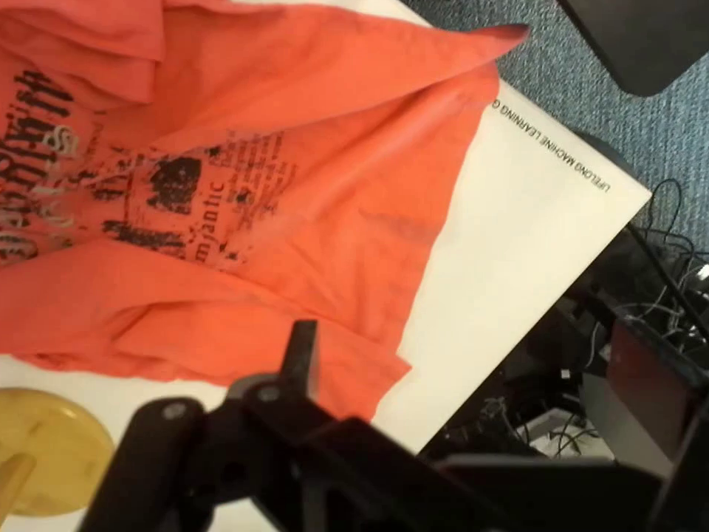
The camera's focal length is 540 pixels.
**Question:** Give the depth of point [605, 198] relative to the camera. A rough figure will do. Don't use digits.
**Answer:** nineteen inches

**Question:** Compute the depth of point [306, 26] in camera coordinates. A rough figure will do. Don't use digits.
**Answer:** fifteen inches

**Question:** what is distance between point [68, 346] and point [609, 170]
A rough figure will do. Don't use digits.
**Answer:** nineteen inches

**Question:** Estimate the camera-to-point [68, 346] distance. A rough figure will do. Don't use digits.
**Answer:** nineteen inches

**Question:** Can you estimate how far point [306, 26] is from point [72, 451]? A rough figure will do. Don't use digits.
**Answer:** eighteen inches

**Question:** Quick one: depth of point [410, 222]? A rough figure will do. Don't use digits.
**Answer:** eighteen inches

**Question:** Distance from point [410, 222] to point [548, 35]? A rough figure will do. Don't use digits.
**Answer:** thirty-five inches

